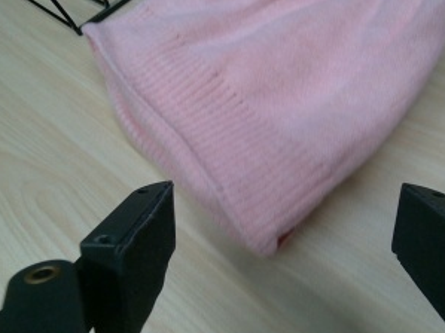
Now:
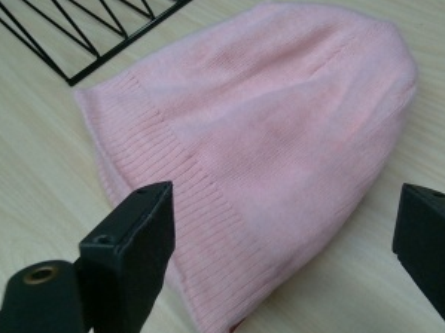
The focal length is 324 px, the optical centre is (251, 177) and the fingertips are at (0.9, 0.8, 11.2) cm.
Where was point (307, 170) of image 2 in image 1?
[347, 79]
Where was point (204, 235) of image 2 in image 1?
[239, 149]
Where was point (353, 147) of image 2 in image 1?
[401, 42]
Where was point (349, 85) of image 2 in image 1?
out of view
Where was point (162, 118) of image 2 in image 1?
[183, 41]
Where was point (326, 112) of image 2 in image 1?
[363, 20]
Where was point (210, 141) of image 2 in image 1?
[238, 57]
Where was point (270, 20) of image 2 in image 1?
out of view
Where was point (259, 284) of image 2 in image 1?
[310, 186]
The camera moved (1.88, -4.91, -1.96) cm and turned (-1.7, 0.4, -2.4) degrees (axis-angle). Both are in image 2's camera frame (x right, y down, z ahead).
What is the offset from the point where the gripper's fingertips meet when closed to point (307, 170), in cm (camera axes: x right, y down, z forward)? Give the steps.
In image 1: (347, 79)
Lens distortion: small
With the camera's turn undone = (347, 79) rotated by (1.7, -0.4, 2.4) degrees = (350, 73)
Disparity in y = 73 - 170 = -97 px
Pixels from centre = 73 - 177 = -104 px
Depth = (focal length * move down - pixels from centre * move ahead) / disparity = (324 * (-4.91) - (-104) * (-1.96)) / (-97) = (-1590.84 - 203.84) / (-97) = -1794.68 / (-97) = 18.5 cm
Right of the camera = (x - centre x) * depth / focal length = (307 - 251) * 18.5 / 324 = 3.2 cm
Down from the camera = (y - centre y) * depth / focal length = (170 - 177) * 18.5 / 324 = -0.4 cm
Offset = (right, down, depth) - fingertips = (3.2, -0.4, 18.5) - (0.9, 0.8, 11.2) = (2.3, -1.2, 7.3) cm
Is that point where the fingertips would close? no
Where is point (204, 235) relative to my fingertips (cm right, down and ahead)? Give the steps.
In image 1: (239, 149)
Lens distortion: small
With the camera's turn undone = (239, 149) rotated by (1.7, -0.4, 2.4) degrees = (238, 139)
Disparity in y = 139 - 235 = -96 px
Pixels from centre = 139 - 177 = -38 px
Depth = (focal length * move down - pixels from centre * move ahead) / disparity = (324 * (-4.91) - (-38) * (-1.96)) / (-96) = (-1590.84 - 74.48) / (-96) = -1665.32 / (-96) = 17.3 cm
Right of the camera = (x - centre x) * depth / focal length = (204 - 251) * 17.3 / 324 = -2.5 cm
Down from the camera = (y - centre y) * depth / focal length = (235 - 177) * 17.3 / 324 = 3.1 cm
Offset = (right, down, depth) - fingertips = (-2.5, 3.1, 17.3) - (0.9, 0.8, 11.2) = (-3.4, 2.3, 6.1) cm
Is that point where the fingertips would close? no
